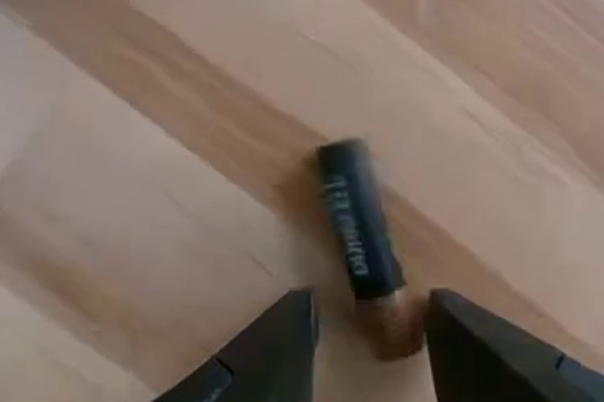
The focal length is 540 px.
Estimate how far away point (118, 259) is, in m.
0.112
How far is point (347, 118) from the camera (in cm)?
11.5
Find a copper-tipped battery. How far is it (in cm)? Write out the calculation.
Location: (387, 308)
Edge pixels: (333, 145), (404, 356)
Span in the image = sqrt((404 - 333)^2 + (356 - 145)^2) = 223 px
True span: about 4.7 cm
Depth = focal length * true span / span in the image = 540 * 4.7 / 223 = 11.4 cm
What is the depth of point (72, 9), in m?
0.109
